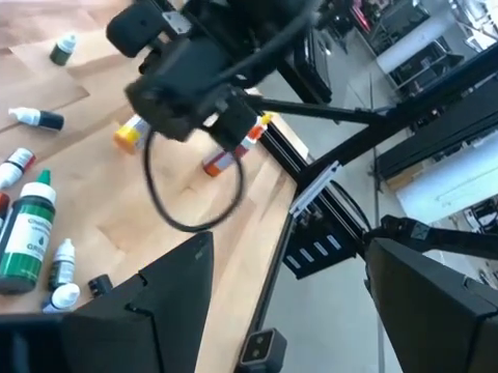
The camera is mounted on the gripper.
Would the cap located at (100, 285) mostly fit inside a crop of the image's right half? no
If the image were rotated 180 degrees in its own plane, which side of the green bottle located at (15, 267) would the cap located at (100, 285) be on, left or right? left
